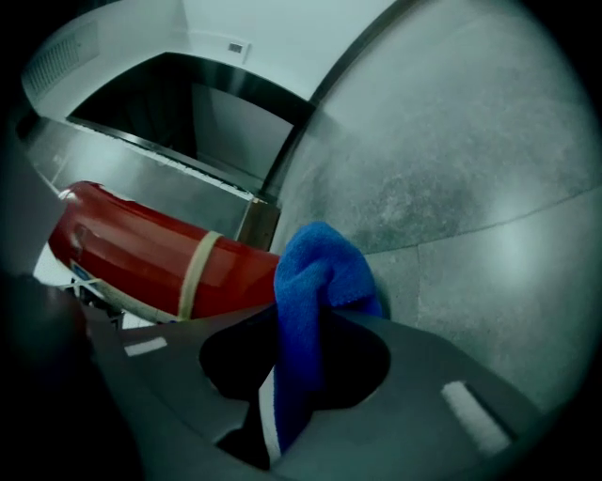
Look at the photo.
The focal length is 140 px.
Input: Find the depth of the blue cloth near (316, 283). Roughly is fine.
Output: 9cm or so.
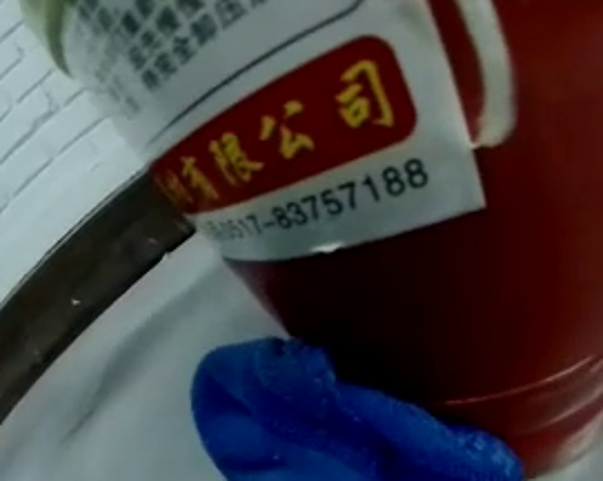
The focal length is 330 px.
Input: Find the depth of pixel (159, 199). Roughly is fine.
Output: 66cm or so.
